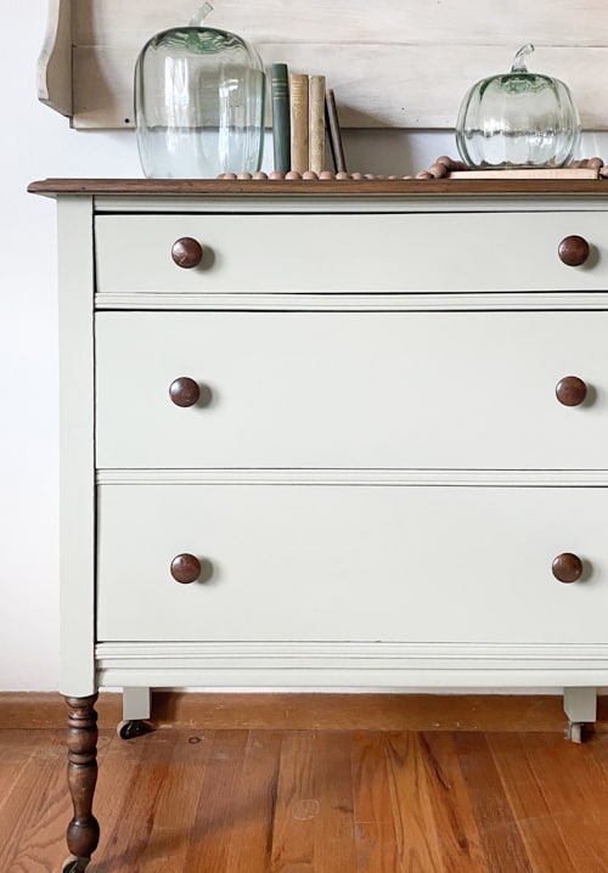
Comparing how far the spot at pixel <575, 630> and the spot at pixel <248, 5> are from the camera, the nearer is the spot at pixel <575, 630>.
The distance from the camera to the bottom drawer at <353, 564> is 1.92 meters.
In camera coordinates, the book spine at <281, 117> has a depth of 2.15 meters.
The estimated depth of the spot at pixel <348, 89> from the camera is 2.26 meters.
The estimated depth of the spot at pixel <400, 396> from the camera is 1.89 meters.
The direct distance between the book spine at <281, 117> and the bottom drawer at <353, 564> works out to 0.69 meters.
